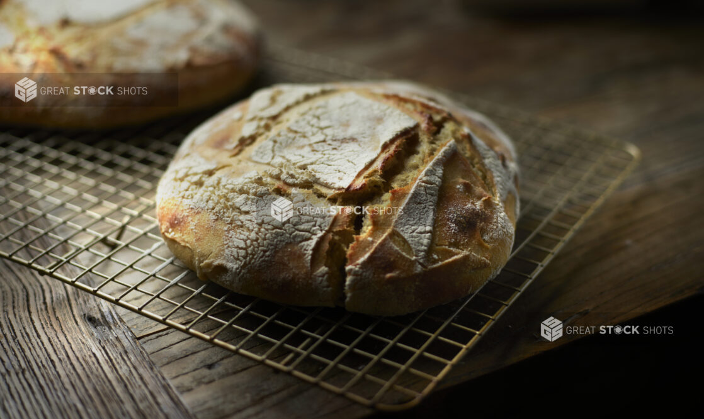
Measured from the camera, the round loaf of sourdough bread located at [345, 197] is 53.4 centimeters away.
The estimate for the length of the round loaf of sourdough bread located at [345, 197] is 21.0 centimeters.
